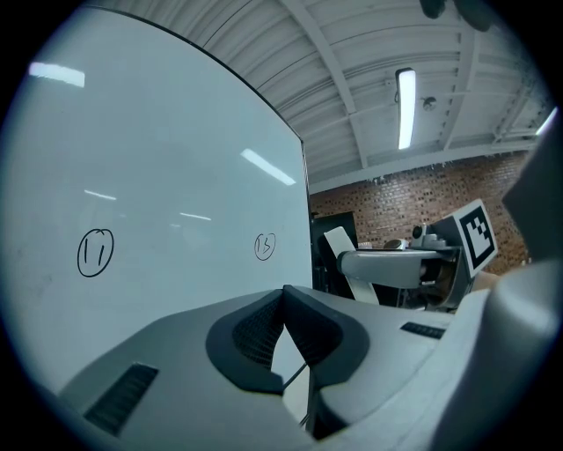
Work out how far point (359,211) is from the camera's viewpoint.
=> ~213 centimetres
Which has the larger distance to the camera, point (230,240) or point (362,239)?
=> Point (362,239)
Point (249,274) or point (257,202), farther from camera?
=> Point (257,202)
How far into the scene is point (373,132), counting from the camera?
=> ~148 centimetres
distance from camera to point (400,236)?
=> ~172 centimetres
What's the spatial distance between point (249,274) and point (359,211)?
=> ~238 centimetres
Any idea how far point (230,240) is from point (400,236)?
=> ~250 centimetres
Give an estimate of the distance between point (373,132) and point (362,239).
=> ~168 centimetres
